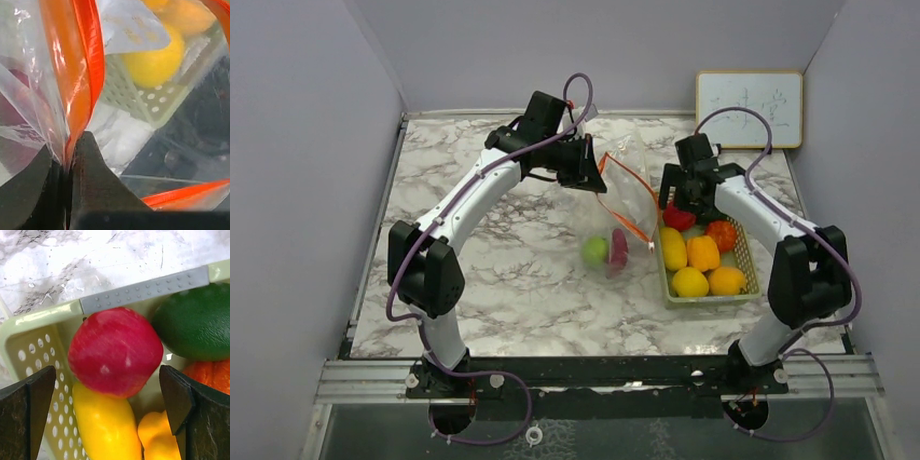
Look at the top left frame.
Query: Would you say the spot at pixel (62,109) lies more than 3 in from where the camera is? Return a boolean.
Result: true
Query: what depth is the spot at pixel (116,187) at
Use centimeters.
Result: 9.2 cm
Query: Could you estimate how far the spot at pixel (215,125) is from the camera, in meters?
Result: 0.597 m
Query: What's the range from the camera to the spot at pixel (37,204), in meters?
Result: 0.081 m
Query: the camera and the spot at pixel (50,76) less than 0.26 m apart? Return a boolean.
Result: true
